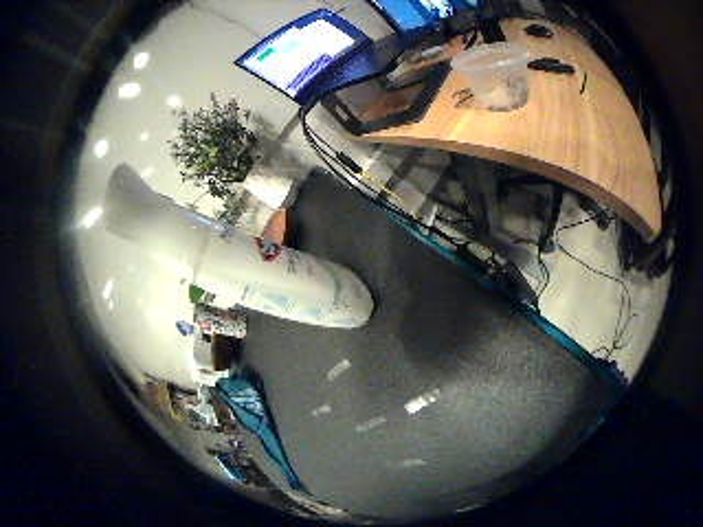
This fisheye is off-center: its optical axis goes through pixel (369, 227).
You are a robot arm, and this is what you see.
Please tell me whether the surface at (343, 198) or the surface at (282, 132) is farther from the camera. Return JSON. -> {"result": "surface at (282, 132)"}
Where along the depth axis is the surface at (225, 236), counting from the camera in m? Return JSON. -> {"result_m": 0.088}
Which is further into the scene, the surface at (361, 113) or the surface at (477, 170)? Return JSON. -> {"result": "surface at (361, 113)"}
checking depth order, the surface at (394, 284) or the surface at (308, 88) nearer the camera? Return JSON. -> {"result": "surface at (394, 284)"}
